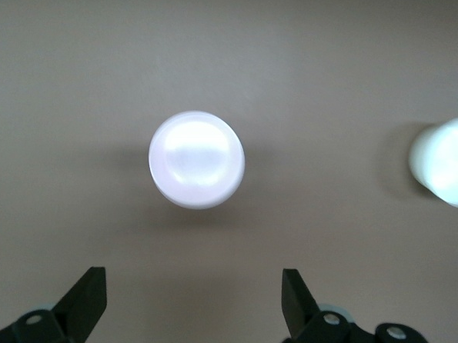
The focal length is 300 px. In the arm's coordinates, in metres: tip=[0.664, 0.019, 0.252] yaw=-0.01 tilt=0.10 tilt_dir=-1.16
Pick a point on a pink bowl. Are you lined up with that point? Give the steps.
Pink bowl: pixel (197, 160)
Where the gripper would land: (198, 173)
Gap right in the picture ≈ -0.001 m
Gap up in the picture ≈ 0.019 m
Picture right, in the arm's axes = (cos(yaw), sin(yaw)) = (cos(-0.01), sin(-0.01)) = (1.000, -0.010)
Picture up, in the arm's axes = (-sin(yaw), cos(yaw)) = (0.010, 1.000)
Move = gap right * picture right + gap up * picture up = -0.001 * (1.000, -0.010) + 0.019 * (0.010, 1.000) = (-0.001, 0.019) m
New position = tip + move = (0.664, 0.019) + (-0.001, 0.019) = (0.663, 0.038) m
Length of the move = sqrt((-0.001)^2 + 0.019^2) = 0.019 m
Lined up (within 0.02 m)? 0.019 < 0.02, so yes
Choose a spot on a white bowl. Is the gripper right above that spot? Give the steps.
White bowl: pixel (438, 163)
Where the gripper would land: (198, 173)
Gap right in the picture ≈ 0.325 m
Gap up in the picture ≈ 0.010 m
Picture right, in the arm's axes = (cos(yaw), sin(yaw)) = (cos(-0.01), sin(-0.01)) = (1.000, -0.010)
Picture up, in the arm's axes = (-sin(yaw), cos(yaw)) = (0.010, 1.000)
Move = gap right * picture right + gap up * picture up = 0.325 * (1.000, -0.010) + 0.010 * (0.010, 1.000) = (0.325, 0.007) m
New position = tip + move = (0.664, 0.019) + (0.325, 0.007) = (0.989, 0.026) m
Length of the move = sqrt(0.325^2 + 0.007^2) = 0.325 m
Lined up (within 0.02 m)? 0.325 >= 0.02, so no
